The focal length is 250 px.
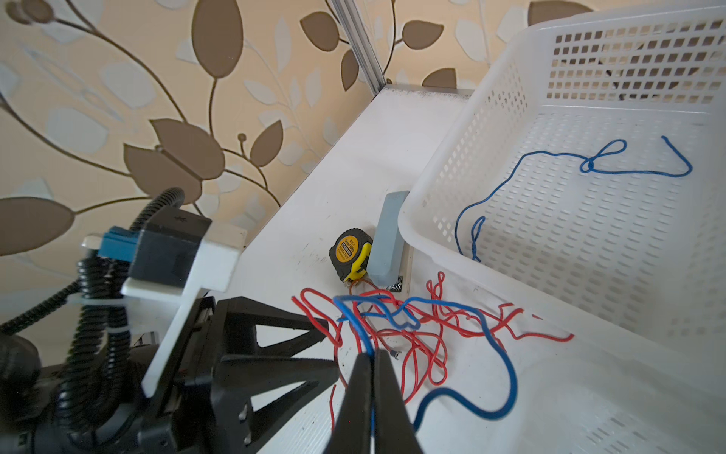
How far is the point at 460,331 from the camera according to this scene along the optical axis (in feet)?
0.959

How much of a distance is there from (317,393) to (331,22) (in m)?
0.674

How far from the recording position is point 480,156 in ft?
1.132

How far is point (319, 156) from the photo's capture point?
0.686m

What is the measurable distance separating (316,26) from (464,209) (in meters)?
0.515

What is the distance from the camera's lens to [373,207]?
0.456 metres

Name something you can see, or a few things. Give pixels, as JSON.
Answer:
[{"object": "blue cable", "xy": [510, 368]}]

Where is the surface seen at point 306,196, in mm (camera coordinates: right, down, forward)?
(-145, -50, 560)

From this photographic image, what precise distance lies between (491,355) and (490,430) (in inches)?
2.44

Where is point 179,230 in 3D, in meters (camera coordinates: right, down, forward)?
(-0.093, 0.005, 0.122)

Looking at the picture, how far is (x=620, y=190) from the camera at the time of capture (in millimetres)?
292

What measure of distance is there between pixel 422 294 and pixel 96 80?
1.848 feet

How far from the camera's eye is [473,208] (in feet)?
1.146

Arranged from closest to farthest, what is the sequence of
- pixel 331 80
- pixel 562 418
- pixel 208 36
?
1. pixel 562 418
2. pixel 208 36
3. pixel 331 80

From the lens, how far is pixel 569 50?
340mm

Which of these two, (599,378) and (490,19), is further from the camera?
(490,19)

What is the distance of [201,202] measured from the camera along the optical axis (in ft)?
1.758

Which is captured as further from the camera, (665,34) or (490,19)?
(490,19)
